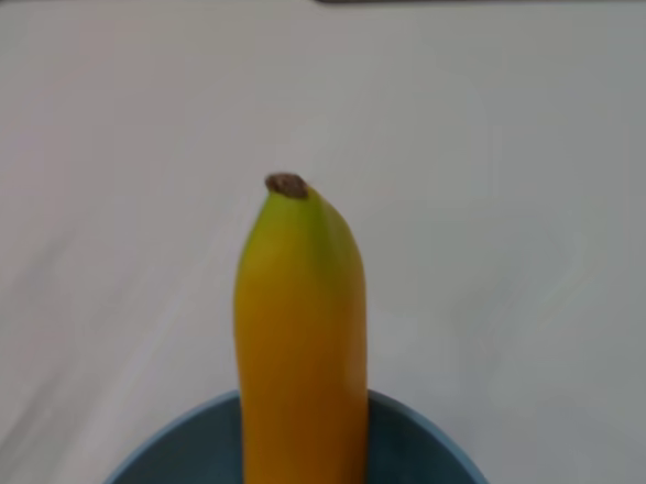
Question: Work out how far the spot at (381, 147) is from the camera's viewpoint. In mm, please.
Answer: Looks like 390 millimeters.

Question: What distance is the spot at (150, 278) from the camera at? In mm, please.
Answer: I'd say 371 millimeters.

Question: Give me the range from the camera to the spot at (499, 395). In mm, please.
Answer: Depth: 272 millimeters.

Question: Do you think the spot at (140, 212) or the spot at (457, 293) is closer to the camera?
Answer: The closer one is the spot at (457, 293).

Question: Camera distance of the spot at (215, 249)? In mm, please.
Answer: Roughly 374 millimeters.

